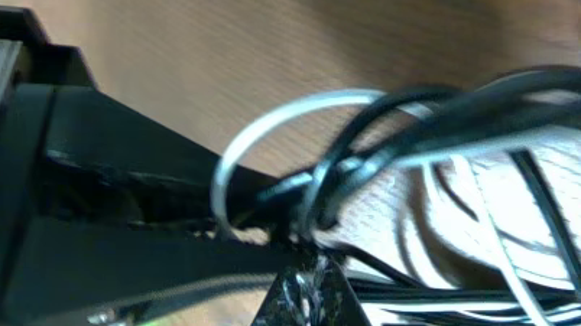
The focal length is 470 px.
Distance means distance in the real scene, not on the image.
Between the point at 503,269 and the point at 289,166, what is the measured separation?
0.366 ft

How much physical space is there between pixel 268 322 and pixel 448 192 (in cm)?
12.1

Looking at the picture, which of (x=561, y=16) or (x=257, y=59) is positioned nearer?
(x=561, y=16)

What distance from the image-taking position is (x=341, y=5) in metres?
0.192

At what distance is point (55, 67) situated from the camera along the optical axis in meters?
0.134

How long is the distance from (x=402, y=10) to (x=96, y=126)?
0.389 feet

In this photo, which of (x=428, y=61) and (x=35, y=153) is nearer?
(x=35, y=153)

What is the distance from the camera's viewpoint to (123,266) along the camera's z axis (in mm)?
104

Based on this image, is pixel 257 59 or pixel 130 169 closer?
pixel 130 169

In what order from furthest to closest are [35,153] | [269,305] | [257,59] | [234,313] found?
[234,313] → [257,59] → [35,153] → [269,305]

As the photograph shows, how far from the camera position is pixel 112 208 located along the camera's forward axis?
127 millimetres

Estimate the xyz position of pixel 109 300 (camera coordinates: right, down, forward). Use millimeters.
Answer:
(-38, 29, 101)

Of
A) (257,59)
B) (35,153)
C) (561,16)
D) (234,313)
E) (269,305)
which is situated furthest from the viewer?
(234,313)

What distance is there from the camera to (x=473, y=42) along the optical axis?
0.518 ft

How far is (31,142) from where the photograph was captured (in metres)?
0.106

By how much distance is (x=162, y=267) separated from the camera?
10.7 centimetres

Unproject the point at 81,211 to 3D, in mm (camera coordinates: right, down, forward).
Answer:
(-55, 13, 125)

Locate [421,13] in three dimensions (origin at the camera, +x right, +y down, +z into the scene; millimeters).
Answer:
(48, -55, 169)

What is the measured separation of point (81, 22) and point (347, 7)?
26.5 centimetres

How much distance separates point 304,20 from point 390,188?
0.275 feet

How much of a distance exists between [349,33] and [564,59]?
83mm

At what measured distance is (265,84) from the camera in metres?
0.234

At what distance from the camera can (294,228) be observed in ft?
0.413
